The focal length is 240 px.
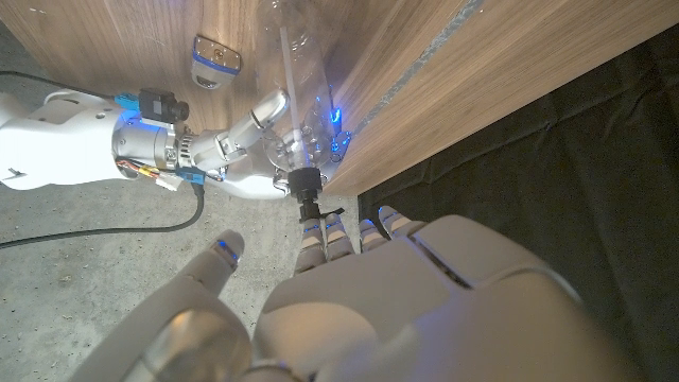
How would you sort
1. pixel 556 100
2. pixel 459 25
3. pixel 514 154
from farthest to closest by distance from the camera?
1. pixel 514 154
2. pixel 556 100
3. pixel 459 25

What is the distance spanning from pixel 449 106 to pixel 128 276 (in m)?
0.88

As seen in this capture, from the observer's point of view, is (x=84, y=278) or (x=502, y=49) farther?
(x=84, y=278)

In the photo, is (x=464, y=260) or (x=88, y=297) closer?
(x=464, y=260)

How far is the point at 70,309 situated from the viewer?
0.60 m

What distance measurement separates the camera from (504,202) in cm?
47.2

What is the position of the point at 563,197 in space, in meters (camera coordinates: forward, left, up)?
(0.391, -0.378, -0.002)

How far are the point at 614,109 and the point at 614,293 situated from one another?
243 millimetres

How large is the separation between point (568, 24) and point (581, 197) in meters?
0.25

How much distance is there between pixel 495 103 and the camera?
1.184 ft

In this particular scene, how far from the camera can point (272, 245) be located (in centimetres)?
84.0

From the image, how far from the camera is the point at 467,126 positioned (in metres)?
0.41

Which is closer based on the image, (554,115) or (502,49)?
(502,49)

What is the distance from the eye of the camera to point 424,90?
335 mm

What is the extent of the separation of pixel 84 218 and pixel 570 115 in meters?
1.15

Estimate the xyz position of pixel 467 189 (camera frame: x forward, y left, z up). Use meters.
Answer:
(0.545, -0.306, 0.015)

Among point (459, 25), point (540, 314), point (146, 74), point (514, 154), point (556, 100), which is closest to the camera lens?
point (540, 314)

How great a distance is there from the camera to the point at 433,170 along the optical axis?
631 mm

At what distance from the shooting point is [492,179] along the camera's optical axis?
0.50 metres

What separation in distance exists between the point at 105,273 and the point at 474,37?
939 mm

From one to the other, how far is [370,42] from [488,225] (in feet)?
1.39

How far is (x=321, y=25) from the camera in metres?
0.25

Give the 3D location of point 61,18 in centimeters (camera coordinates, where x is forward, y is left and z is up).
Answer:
(24.0, 27.5, 16.4)
